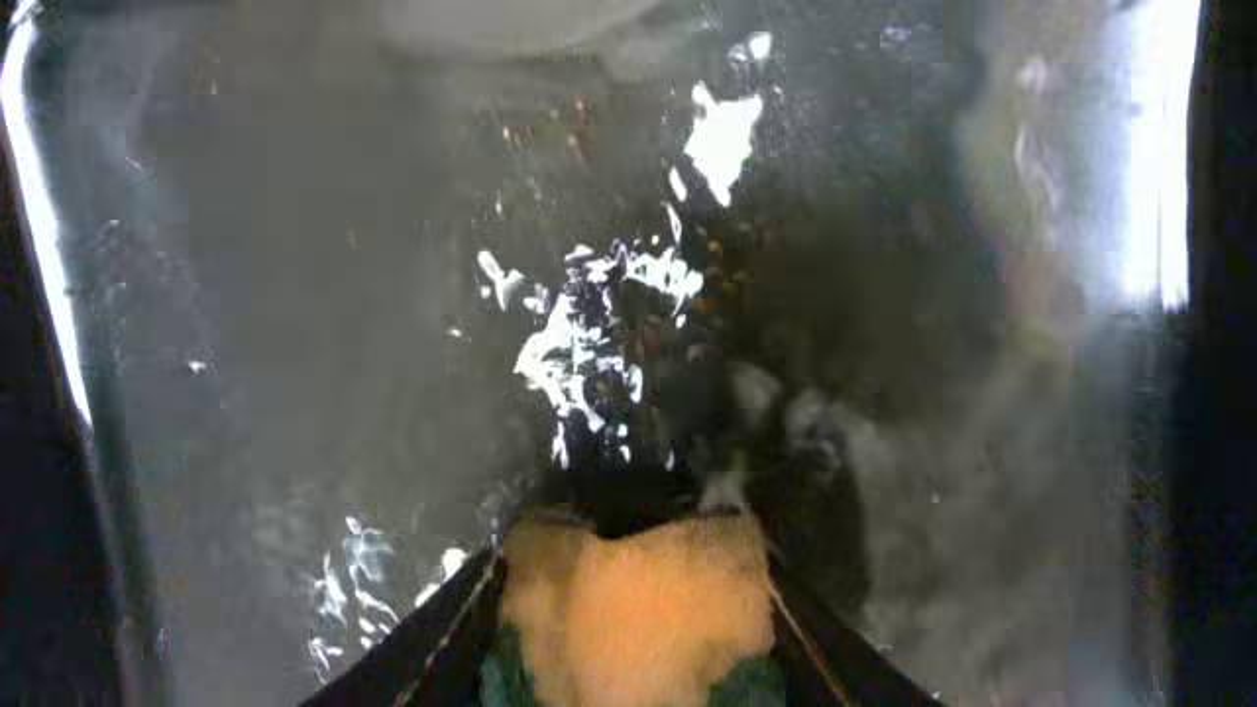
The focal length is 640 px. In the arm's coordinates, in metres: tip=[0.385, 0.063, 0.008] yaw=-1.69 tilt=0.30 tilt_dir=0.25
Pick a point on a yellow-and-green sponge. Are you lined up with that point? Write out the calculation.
Yellow-and-green sponge: at (629, 601)
Spot straight below the gripper: (621, 584)
Offset right in the picture ~ 0.002 m
Offset up in the picture ~ 0.006 m (as if seen from straight overhead; perspective puts the point's pixel below the landing spot)
Picture right, in the arm's axes = (cos(yaw), sin(yaw)) = (cos(-1.69), sin(-1.69)) = (-0.119, -0.993)
Picture up, in the arm's axes = (-sin(yaw), cos(yaw)) = (0.993, -0.119)
Move = offset right * picture right + offset up * picture up = 0.002 * (-0.119, -0.993) + 0.006 * (0.993, -0.119) = (0.006, -0.003) m
Goal = tip + move = (0.385, 0.063) + (0.006, -0.003) = (0.391, 0.060) m
Length of the move = sqrt(0.006**2 + (-0.003)**2) = 0.007 m
Lined up (within 0.02 m)? 0.007 < 0.02, so yes
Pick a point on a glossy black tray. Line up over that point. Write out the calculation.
Glossy black tray: at (295, 295)
Spot straight below the gripper: (621, 584)
Offset right in the picture ~ -0.053 m
Offset up in the picture ~ 0.042 m
Picture right, in the arm's axes = (cos(yaw), sin(yaw)) = (cos(-1.69), sin(-1.69)) = (-0.119, -0.993)
Picture up, in the arm's axes = (-sin(yaw), cos(yaw)) = (0.993, -0.119)
Move = offset right * picture right + offset up * picture up = -0.053 * (-0.119, -0.993) + 0.042 * (0.993, -0.119) = (0.048, 0.048) m
Goal = tip + move = (0.385, 0.063) + (0.048, 0.048) = (0.433, 0.111) m
Length of the move = sqrt(0.048**2 + 0.048**2) = 0.068 m
Lined up before moving (within 0.02 m)? 0.068 >= 0.02, so no
